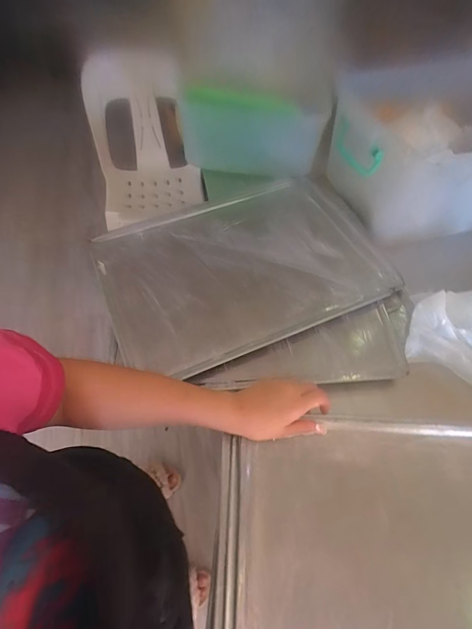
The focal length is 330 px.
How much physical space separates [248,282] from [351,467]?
32.8 cm

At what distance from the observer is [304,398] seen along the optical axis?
0.420m

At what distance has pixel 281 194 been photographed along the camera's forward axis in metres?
0.703

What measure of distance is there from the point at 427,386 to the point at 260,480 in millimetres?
305

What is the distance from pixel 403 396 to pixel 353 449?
0.150 m

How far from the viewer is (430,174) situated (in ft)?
1.934

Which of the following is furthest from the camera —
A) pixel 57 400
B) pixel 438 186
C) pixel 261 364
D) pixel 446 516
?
pixel 438 186

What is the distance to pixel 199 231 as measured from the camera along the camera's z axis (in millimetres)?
636

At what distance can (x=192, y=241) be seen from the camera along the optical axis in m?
0.625

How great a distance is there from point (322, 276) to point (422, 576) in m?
0.424

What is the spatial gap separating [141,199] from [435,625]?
1.427 metres

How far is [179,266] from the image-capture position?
0.598m

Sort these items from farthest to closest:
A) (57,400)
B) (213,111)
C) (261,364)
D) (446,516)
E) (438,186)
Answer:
(213,111) → (438,186) → (261,364) → (446,516) → (57,400)

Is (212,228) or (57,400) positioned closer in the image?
(57,400)

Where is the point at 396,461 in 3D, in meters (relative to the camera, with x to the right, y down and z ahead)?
(0.199, 0.182, 0.409)

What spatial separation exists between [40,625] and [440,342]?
558 millimetres

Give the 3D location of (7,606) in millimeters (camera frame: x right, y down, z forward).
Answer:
(-106, 136, 154)

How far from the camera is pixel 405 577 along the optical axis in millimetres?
352

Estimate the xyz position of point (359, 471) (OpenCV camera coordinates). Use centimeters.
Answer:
(15.1, 19.2, 40.4)

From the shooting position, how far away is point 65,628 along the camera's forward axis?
0.174 metres

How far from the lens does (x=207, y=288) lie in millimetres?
576

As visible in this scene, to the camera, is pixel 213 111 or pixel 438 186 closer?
pixel 438 186

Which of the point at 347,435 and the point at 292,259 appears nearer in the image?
the point at 347,435
